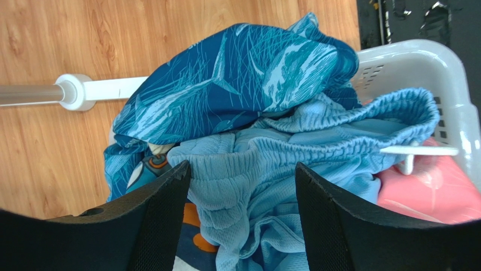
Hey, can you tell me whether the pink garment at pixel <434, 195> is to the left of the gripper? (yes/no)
no
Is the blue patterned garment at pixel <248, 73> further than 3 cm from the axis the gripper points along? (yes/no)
no
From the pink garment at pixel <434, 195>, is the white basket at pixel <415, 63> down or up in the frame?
up
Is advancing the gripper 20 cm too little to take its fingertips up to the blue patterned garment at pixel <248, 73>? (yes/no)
no
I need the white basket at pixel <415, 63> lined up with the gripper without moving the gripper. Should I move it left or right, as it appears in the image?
left
